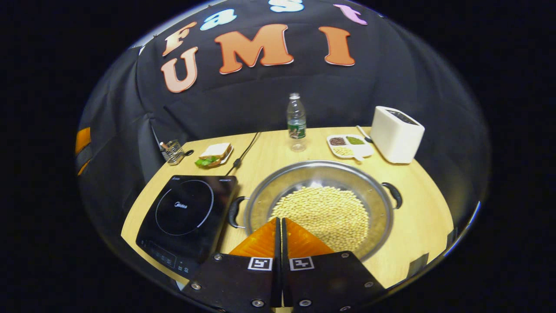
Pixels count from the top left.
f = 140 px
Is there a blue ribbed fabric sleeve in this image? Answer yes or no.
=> No.
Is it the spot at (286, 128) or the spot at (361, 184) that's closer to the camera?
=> The spot at (361, 184).
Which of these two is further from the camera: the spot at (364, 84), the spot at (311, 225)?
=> The spot at (364, 84).
